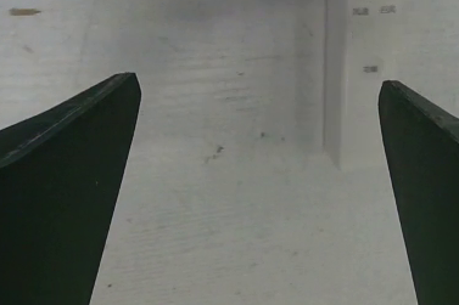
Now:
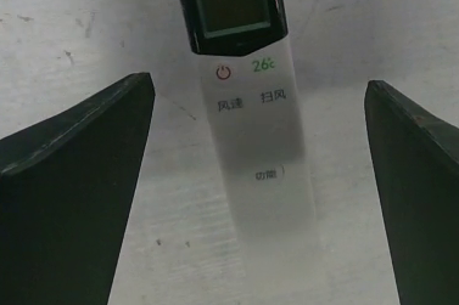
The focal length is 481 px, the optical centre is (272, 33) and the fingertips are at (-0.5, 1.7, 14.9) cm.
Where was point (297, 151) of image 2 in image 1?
[394, 54]
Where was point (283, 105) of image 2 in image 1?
[392, 17]
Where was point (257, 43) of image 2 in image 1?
out of view
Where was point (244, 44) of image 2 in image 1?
out of view
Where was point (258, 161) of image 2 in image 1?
[368, 57]
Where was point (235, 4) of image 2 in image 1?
out of view
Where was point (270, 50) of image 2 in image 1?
out of view
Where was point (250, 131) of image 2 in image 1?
[368, 34]
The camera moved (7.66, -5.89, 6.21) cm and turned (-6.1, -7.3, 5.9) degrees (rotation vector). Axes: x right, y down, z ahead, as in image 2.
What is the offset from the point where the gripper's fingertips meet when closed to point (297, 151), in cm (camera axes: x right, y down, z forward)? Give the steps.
Match in image 1: (394, 54)
Lens distortion: small
Without the rotation = (394, 54) rotated by (6.1, 7.3, -5.9) degrees = (461, -14)
Shift in y = -14 - 151 = -165 px
Pixels from centre = -14 - 33 = -47 px
Depth = (focal length * move down - pixels from centre * move ahead) / shift = (481 * (-5.89) - (-47) * 6.21) / (-165) = (-2833.09 - (-291.87)) / (-165) = -2541.22 / (-165) = 15.4 cm
Right of the camera = (x - centre x) * depth / focal length = (297 - 272) * 15.4 / 481 = 0.8 cm
Down from the camera = (y - centre y) * depth / focal length = (151 - 33) * 15.4 / 481 = 3.8 cm
From the fingertips = (right, down, depth) - fingertips = (0.8, 3.8, 15.4) - (-0.5, 1.7, 14.9) = (1.3, 2.1, 0.5) cm
Would closing now pinch that exact spot? maybe
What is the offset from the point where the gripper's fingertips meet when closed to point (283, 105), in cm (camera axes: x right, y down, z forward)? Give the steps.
Match in image 1: (392, 17)
Lens distortion: small
Without the rotation = (392, 17) rotated by (6.1, 7.3, -5.9) degrees = (456, -53)
Shift in x = 456 - 283 = 173 px
Pixels from centre = 456 - 272 = 184 px
Depth = (focal length * move right - pixels from centre * move ahead) / shift = (481 * 7.66 - 184 * 6.21) / 173 = (3684.46 - 1142.64) / 173 = 2541.82 / 173 = 14.7 cm
Right of the camera = (x - centre x) * depth / focal length = (283 - 272) * 14.7 / 481 = 0.3 cm
Down from the camera = (y - centre y) * depth / focal length = (105 - 33) * 14.7 / 481 = 2.2 cm
From the fingertips = (right, down, depth) - fingertips = (0.3, 2.2, 14.7) - (-0.5, 1.7, 14.9) = (0.8, 0.5, -0.2) cm
Would closing now pinch that exact spot? yes
